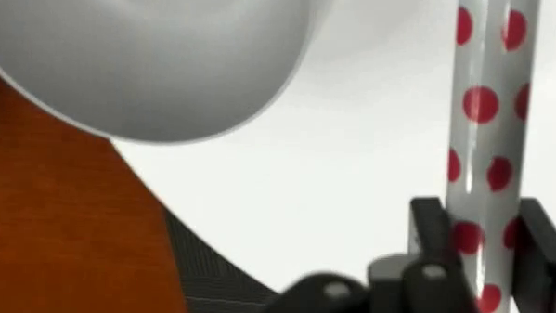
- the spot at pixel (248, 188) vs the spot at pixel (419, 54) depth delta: 3.2 inches
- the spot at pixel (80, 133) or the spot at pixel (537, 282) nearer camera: the spot at pixel (537, 282)
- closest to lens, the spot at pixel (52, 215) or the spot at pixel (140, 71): the spot at pixel (140, 71)
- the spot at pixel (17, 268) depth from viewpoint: 64.9 inches
